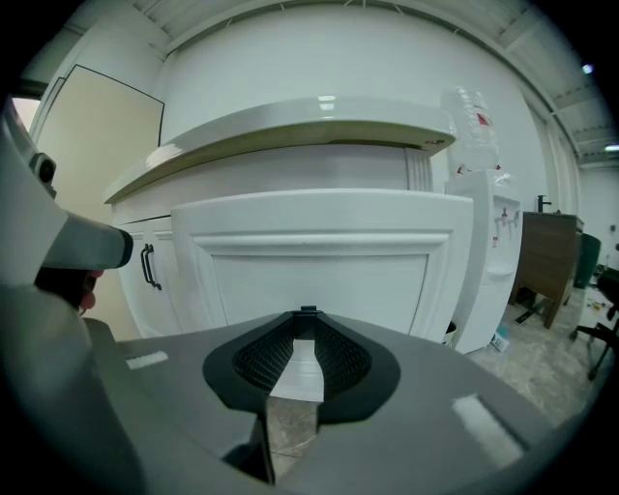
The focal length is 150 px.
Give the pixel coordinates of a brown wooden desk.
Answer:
(547,255)

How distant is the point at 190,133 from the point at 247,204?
0.210 meters

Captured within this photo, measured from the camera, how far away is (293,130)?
0.536 feet

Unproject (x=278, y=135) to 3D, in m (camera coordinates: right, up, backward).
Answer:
(-0.043, 0.152, -0.174)

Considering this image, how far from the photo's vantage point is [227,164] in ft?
0.706

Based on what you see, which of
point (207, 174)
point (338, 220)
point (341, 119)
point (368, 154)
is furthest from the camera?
point (207, 174)

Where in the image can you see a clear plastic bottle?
[471,121]

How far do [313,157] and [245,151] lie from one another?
11.4 cm

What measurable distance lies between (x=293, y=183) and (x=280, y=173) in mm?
27

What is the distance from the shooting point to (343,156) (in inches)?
7.88

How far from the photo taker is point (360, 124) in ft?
0.485

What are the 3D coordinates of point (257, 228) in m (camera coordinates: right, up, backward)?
(-0.046, 0.015, -0.127)

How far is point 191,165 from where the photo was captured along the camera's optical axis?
0.215m

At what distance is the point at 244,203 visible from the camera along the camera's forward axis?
12.6cm

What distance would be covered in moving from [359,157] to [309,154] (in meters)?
0.077

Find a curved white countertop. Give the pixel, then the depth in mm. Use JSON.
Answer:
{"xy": [289, 121], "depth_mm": 153}

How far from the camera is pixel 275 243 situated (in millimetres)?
128

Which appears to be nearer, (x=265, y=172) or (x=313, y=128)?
(x=313, y=128)

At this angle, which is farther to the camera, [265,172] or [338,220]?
[265,172]

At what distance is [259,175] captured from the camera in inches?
8.50
